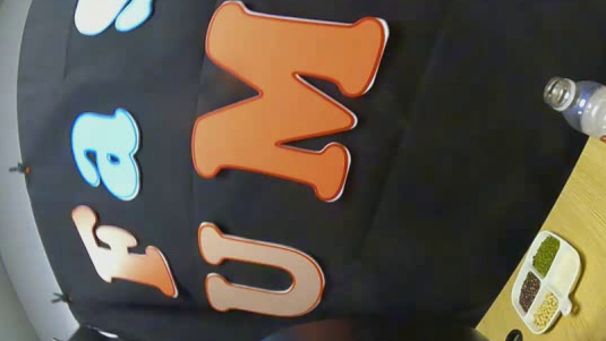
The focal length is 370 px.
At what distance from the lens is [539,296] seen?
459mm

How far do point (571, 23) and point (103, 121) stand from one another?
89.4 centimetres

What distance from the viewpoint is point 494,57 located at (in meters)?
0.487

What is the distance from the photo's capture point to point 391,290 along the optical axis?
0.716 meters

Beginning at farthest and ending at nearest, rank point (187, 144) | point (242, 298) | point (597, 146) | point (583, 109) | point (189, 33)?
point (242, 298)
point (187, 144)
point (189, 33)
point (597, 146)
point (583, 109)

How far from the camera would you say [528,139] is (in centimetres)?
52.2

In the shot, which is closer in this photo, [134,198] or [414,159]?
[414,159]

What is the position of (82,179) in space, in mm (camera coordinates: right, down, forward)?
(-553, -12, 794)

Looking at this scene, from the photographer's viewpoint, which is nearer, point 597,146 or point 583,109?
point 583,109

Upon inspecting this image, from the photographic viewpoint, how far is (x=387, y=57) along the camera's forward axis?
53.7 centimetres

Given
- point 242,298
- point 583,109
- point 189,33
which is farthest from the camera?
point 242,298

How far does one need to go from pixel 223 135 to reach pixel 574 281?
63.5 centimetres

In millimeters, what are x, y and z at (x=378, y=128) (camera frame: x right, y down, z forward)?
(121, -81, 588)

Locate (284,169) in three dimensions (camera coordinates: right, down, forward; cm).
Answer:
(-3.3, -0.3, 65.7)

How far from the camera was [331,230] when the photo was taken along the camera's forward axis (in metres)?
0.690

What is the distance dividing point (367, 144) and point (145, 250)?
60.1 cm

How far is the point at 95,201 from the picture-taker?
804 mm

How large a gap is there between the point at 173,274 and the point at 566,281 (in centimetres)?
83.3

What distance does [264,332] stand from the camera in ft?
2.729

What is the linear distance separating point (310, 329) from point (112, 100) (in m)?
0.698

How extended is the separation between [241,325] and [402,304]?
41.6 centimetres

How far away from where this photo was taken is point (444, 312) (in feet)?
2.323

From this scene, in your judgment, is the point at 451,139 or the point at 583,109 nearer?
the point at 583,109
